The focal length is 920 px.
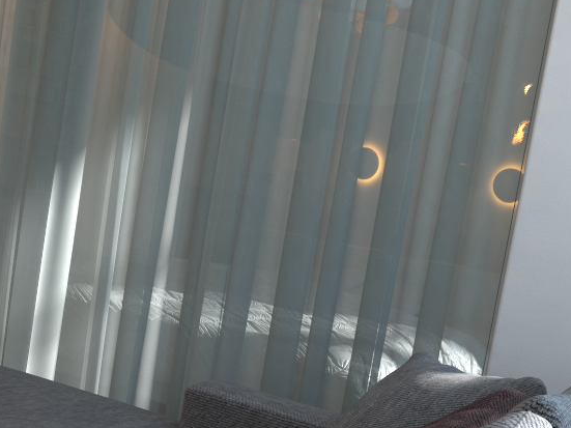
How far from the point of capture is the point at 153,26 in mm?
2713

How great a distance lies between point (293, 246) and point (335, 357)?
32 centimetres

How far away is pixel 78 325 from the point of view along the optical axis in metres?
2.81

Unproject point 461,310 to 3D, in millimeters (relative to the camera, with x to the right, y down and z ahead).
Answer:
(430, 234, 2204)

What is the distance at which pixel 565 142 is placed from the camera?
2.10 metres

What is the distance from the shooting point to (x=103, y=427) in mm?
2106

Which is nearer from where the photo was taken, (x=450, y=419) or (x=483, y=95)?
(x=450, y=419)

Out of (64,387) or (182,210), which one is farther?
(182,210)

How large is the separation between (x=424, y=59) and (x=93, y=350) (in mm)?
1304

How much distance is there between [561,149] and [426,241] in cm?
39

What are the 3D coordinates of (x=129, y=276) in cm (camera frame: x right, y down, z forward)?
(-46, 18, 272)

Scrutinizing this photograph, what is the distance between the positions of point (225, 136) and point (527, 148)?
0.83m

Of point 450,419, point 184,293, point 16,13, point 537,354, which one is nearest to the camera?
point 450,419

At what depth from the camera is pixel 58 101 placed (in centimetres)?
288

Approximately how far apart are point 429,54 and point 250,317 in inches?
33.0

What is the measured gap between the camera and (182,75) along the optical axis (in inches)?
104

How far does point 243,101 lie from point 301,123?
195 millimetres

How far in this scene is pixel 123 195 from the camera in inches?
108

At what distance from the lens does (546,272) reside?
2106 mm

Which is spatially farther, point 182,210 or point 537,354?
point 182,210

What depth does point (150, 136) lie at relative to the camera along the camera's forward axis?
2700 mm

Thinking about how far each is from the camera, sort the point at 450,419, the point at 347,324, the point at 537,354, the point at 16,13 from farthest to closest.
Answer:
the point at 16,13 > the point at 347,324 > the point at 537,354 > the point at 450,419

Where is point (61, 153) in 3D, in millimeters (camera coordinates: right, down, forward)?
(-678, -178, 2867)
